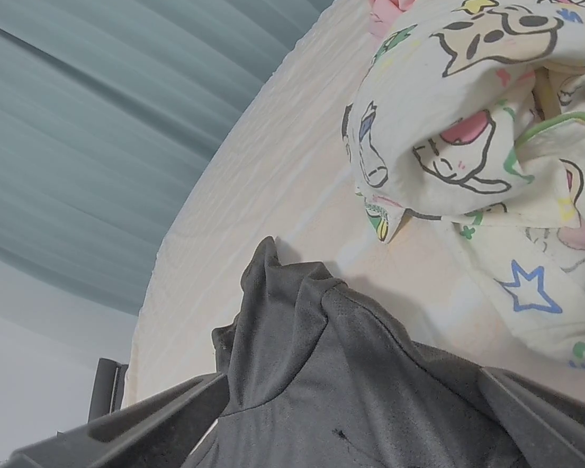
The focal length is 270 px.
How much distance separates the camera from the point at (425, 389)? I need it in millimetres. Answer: That's 86 millimetres.
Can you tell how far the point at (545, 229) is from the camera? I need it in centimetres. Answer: Depth: 8.3 centimetres.
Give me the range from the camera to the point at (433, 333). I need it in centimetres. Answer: About 11.2 centimetres from the camera.
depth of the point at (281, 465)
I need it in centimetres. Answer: The depth is 14.7 centimetres.
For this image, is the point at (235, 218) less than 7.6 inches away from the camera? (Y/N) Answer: N
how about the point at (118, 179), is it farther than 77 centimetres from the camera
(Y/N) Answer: Y
